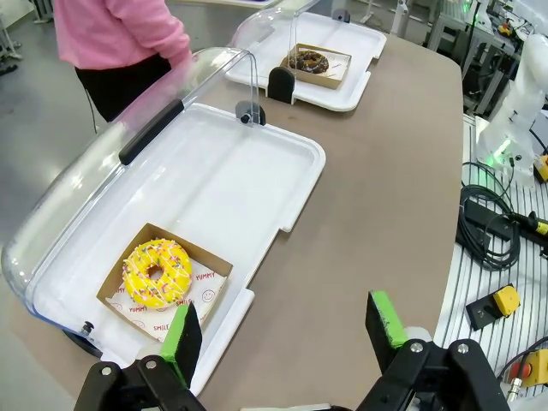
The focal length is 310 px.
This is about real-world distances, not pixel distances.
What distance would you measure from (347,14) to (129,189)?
803mm

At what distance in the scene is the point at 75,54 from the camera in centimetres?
62.1

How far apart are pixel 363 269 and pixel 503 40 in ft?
6.79

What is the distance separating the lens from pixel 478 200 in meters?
0.68

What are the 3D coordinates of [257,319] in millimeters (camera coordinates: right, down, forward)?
(-21, 141, 380)

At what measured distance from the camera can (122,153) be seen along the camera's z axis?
26.2 centimetres

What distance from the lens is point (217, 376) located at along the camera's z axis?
0.34 metres

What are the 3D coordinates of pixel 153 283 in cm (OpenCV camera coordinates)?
(-15.1, 9.3, 36.4)

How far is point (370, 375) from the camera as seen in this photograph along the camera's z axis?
0.34 m

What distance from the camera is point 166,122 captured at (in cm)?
29.7

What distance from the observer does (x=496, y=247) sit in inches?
23.91

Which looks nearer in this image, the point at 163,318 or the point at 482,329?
the point at 163,318

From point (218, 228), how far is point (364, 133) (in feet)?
1.11

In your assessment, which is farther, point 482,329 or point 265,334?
point 482,329

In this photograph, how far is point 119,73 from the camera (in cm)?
71.1

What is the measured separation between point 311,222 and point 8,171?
232.9cm

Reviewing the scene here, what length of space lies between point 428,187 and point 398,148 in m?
0.10

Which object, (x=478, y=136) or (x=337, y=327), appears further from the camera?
(x=478, y=136)

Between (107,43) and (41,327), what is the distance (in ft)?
2.13

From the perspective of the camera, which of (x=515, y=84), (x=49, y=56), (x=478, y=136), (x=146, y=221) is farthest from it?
(x=49, y=56)

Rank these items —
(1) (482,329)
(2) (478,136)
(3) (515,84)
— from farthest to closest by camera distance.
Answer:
(2) (478,136) → (3) (515,84) → (1) (482,329)

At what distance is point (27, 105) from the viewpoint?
2070 mm

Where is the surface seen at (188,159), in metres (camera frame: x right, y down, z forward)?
(-0.147, -0.087, 0.519)
